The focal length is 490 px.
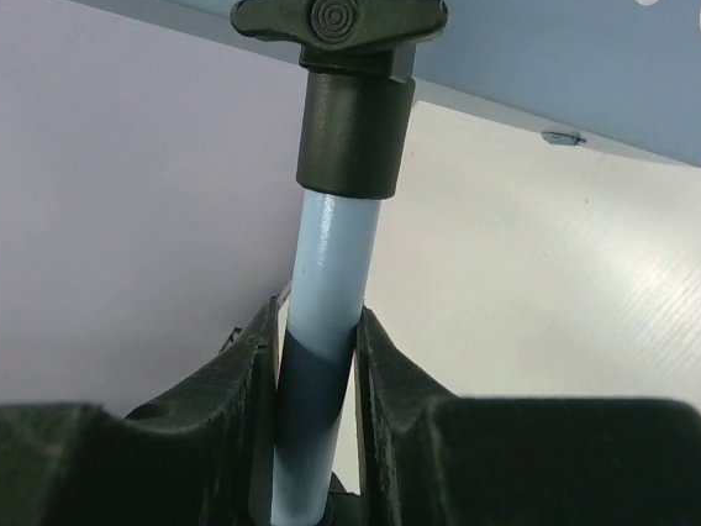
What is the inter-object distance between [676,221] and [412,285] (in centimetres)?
24.7

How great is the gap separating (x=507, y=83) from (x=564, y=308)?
0.29m

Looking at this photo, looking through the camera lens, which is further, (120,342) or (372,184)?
(120,342)

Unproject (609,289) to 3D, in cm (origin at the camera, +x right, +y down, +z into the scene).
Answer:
(19.8, 2.0, 37.4)

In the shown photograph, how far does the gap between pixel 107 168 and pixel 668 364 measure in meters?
0.56

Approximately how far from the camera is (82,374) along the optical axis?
683mm

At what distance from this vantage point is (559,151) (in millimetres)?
436

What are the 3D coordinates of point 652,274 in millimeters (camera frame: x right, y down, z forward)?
(220, 9, 354)

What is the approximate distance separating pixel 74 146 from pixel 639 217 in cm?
54.9

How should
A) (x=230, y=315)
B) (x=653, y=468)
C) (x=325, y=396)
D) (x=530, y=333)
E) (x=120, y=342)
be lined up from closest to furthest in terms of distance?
(x=653, y=468)
(x=325, y=396)
(x=530, y=333)
(x=120, y=342)
(x=230, y=315)

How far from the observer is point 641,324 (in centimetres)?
35.2

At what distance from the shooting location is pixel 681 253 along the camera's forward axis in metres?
0.34

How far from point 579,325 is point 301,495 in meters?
0.32

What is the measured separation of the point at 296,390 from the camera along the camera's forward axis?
12.5 centimetres

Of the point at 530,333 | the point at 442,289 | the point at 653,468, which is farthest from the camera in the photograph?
the point at 442,289

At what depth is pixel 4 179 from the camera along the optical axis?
1.648 ft

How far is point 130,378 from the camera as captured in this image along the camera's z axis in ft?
2.38

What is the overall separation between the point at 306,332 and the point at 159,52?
486 mm

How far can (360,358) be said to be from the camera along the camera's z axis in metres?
0.11

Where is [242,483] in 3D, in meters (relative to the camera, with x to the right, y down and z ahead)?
(-0.018, 0.036, 0.080)

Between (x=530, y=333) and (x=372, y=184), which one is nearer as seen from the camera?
(x=372, y=184)

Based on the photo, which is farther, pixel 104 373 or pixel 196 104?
pixel 104 373

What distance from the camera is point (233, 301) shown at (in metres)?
0.73
